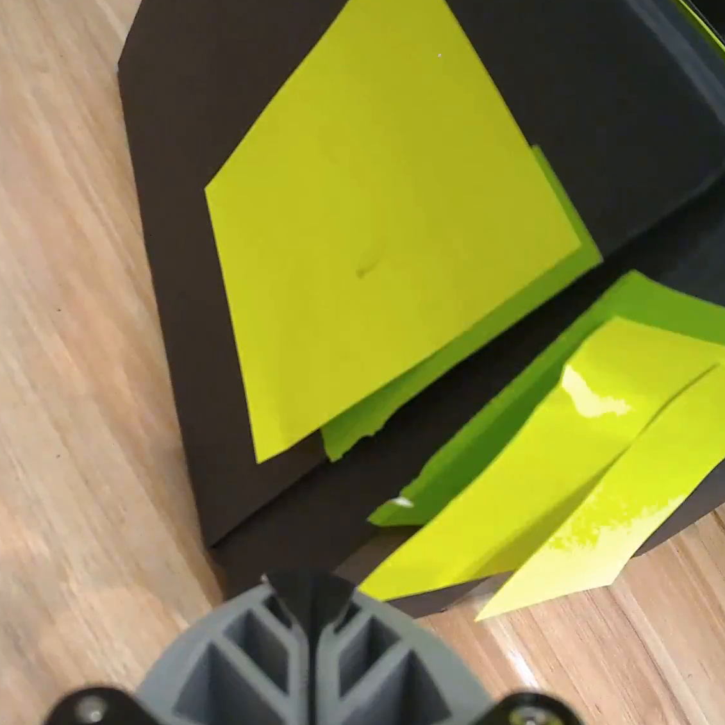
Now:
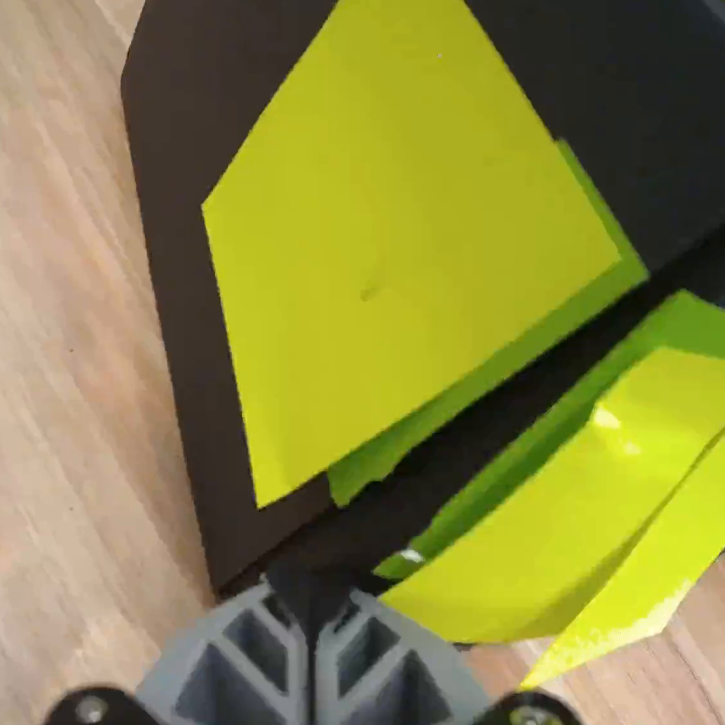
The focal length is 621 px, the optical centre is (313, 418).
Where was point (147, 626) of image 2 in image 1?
[127, 565]
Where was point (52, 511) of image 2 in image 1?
[39, 457]
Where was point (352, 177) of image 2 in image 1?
[329, 149]
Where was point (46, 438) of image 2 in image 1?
[34, 389]
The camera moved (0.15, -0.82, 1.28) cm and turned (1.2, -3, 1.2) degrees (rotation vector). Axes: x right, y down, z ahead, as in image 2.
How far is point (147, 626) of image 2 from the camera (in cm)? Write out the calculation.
Match in image 1: (127, 565)
Lens distortion: small
Corrected for the turn = (127, 565) rotated by (-1.2, 3, -1.2) degrees = (164, 580)
Shift in y = 580 − 626 = -46 px
Pixels from centre = 580 − 418 = 162 px
Depth = (focal length × move down − pixels from centre × move ahead) ÷ shift = (621 × (-0.82) − 162 × 1.28) ÷ (-46) = (-509.22 − 207.36) ÷ (-46) = -716.58 ÷ (-46) = 15.6 cm
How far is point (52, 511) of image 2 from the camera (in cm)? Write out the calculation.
Match in image 1: (39, 457)
Lens distortion: small
Corrected for the turn = (39, 457) rotated by (-1.2, 3, -1.2) degrees = (78, 474)
Shift in y = 474 − 511 = -37 px
Pixels from centre = 474 − 418 = 56 px
Depth = (focal length × move down − pixels from centre × move ahead) ÷ shift = (621 × (-0.82) − 56 × 1.28) ÷ (-37) = (-509.22 − 71.68) ÷ (-37) = -580.9 ÷ (-37) = 15.7 cm
